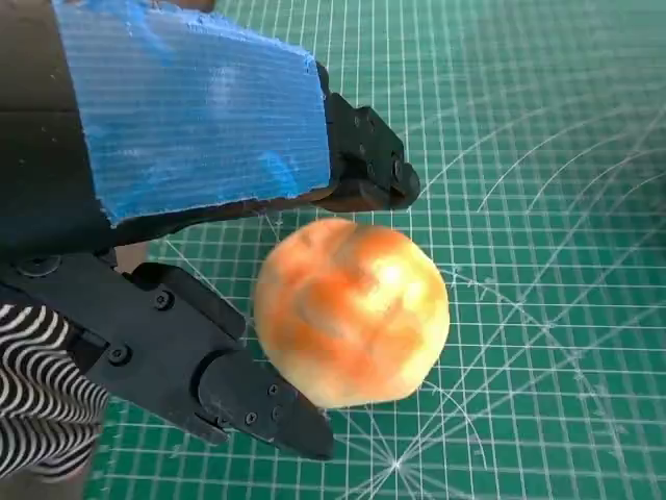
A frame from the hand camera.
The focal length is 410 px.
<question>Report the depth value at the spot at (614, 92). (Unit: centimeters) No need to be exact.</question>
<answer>roughly 24 cm</answer>
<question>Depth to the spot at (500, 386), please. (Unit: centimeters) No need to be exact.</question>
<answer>roughly 17 cm</answer>
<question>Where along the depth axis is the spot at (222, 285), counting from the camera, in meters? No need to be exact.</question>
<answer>roughly 0.20 m</answer>
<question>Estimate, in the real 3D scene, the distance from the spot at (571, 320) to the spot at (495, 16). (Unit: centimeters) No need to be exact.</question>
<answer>roughly 21 cm</answer>
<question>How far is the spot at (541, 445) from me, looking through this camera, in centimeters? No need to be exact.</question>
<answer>roughly 16 cm</answer>
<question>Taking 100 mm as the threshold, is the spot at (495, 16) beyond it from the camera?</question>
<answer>yes</answer>
